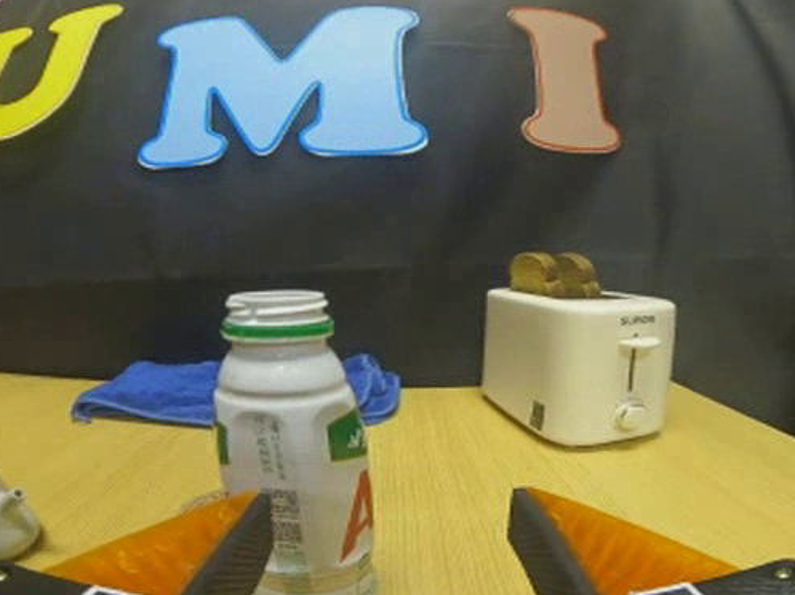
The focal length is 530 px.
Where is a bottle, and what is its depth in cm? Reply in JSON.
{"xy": [290, 427], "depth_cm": 17.0}
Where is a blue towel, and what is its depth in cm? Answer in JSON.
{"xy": [154, 392], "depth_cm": 51.7}
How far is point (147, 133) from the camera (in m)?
0.564
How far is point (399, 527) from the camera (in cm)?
29.0
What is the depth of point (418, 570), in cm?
24.1
